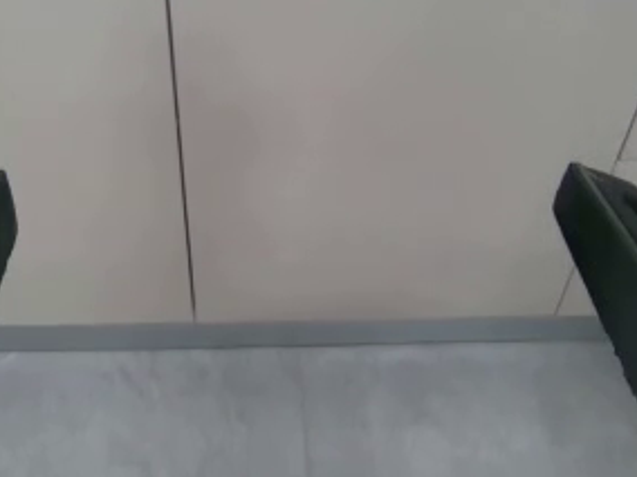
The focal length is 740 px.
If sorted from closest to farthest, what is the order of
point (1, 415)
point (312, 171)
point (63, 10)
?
point (63, 10)
point (312, 171)
point (1, 415)

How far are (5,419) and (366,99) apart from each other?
0.59m

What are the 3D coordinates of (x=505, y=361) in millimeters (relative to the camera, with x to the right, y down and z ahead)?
(238, 158, 975)

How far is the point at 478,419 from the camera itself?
0.91 meters

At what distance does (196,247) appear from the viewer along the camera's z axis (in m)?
0.77

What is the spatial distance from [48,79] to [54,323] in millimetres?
332

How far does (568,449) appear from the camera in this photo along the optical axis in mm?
895

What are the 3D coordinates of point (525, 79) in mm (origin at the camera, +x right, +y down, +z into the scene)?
(181, -141, 665)

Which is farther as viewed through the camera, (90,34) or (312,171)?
(312,171)

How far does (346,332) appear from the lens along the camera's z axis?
970mm

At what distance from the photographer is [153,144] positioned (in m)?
0.67

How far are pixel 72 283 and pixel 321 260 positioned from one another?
27.5 centimetres

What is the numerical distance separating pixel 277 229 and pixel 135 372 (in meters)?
0.32

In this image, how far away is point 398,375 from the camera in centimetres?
95.3

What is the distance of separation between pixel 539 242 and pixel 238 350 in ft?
1.30

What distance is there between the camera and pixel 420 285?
84.6 cm

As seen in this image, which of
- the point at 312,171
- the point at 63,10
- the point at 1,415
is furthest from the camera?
the point at 1,415

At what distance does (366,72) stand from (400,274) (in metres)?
0.27

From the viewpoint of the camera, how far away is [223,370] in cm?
94.3

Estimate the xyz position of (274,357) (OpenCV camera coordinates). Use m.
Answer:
(-0.059, 0.155, 0.959)

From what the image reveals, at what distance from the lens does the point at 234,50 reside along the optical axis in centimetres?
61.1

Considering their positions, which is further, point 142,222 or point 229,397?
point 229,397

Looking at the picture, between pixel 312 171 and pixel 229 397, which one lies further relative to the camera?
pixel 229 397
